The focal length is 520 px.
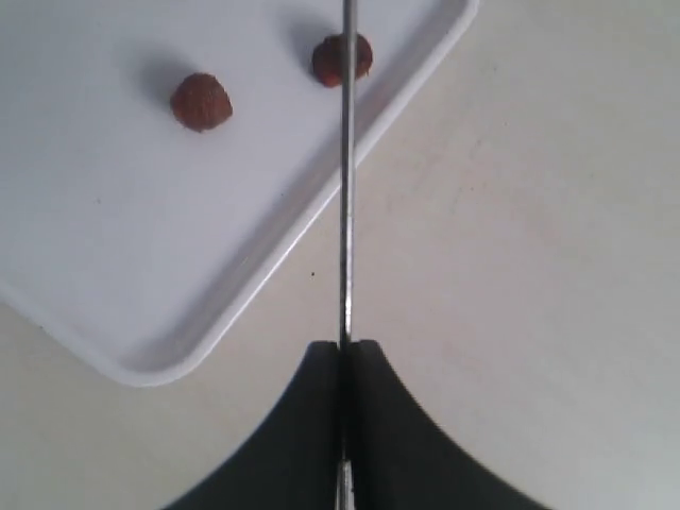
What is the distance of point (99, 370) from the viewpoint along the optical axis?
0.763 feet

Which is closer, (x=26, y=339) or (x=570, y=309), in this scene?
(x=26, y=339)

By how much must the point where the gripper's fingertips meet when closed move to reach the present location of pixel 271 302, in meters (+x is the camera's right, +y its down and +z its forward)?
(-0.033, -0.002, 0.123)

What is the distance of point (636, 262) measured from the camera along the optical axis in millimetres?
263

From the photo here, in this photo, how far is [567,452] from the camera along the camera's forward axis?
251 mm

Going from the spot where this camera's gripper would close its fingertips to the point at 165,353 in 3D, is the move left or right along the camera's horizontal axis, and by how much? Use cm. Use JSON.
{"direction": "left", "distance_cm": 7.8}

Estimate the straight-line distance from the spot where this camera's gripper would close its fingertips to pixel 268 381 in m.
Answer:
0.130

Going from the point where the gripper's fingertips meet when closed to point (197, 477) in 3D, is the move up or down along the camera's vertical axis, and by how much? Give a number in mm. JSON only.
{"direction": "down", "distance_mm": 75}

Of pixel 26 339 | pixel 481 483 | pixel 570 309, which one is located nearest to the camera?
pixel 481 483

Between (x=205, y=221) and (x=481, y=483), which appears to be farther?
(x=205, y=221)

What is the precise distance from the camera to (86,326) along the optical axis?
234mm

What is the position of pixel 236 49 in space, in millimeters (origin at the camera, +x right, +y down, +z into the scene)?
(-48, -88, 250)

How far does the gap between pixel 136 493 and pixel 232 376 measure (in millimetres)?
64

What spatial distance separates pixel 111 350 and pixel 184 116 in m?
0.108

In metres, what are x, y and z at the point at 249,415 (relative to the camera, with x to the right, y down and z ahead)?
(-0.040, 0.083, 0.239)

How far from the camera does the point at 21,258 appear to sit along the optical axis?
0.233 meters

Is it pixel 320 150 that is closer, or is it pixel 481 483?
pixel 481 483

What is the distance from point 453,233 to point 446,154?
39mm

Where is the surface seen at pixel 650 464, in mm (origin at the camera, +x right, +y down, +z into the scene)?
(151, 112, 255)

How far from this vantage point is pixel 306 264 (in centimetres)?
24.6

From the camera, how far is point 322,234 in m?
0.248

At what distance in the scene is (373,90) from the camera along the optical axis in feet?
0.832

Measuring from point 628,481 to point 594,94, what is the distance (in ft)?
0.626

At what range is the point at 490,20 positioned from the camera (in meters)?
0.266

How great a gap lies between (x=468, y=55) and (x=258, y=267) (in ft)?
0.483

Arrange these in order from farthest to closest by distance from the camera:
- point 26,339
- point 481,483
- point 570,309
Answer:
point 570,309 → point 26,339 → point 481,483

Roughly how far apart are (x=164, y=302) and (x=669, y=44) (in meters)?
0.286
